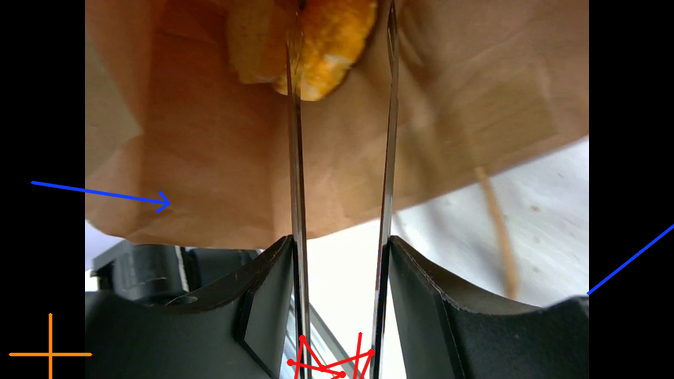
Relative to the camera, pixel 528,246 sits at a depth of 6.4 inches.
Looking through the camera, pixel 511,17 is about 6.6 inches away.
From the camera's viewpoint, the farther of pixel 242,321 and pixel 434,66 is pixel 434,66.
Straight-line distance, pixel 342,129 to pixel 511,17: 5.3 inches.
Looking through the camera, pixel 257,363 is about 3.3 inches away.
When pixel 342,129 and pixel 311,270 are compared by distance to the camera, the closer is pixel 342,129.
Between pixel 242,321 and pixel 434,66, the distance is 7.3 inches.
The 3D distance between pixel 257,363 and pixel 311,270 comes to 8.8 inches.
